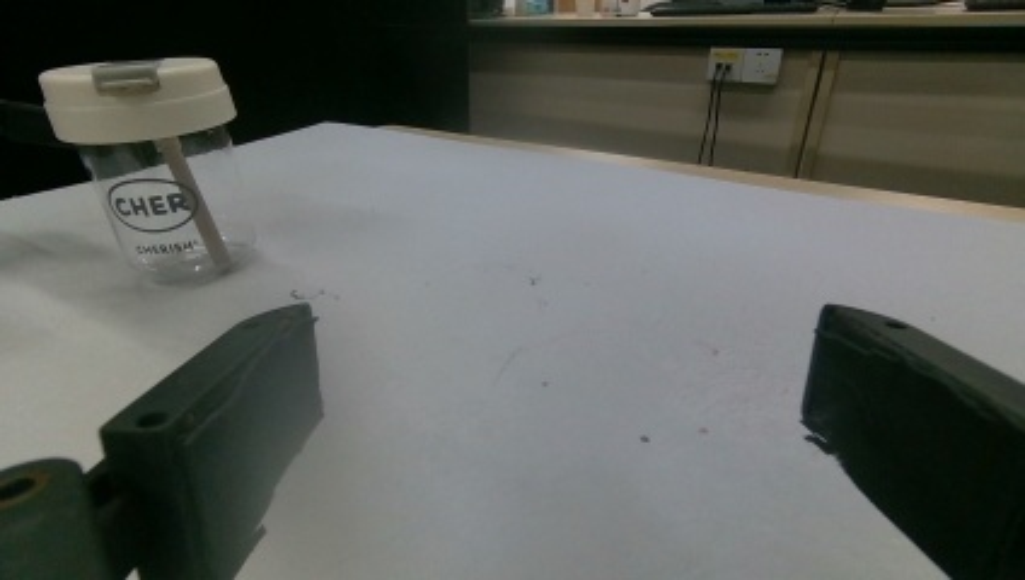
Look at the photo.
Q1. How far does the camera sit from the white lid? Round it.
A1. The white lid sits 0.25 m from the camera.

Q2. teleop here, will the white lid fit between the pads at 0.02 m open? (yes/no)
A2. No.

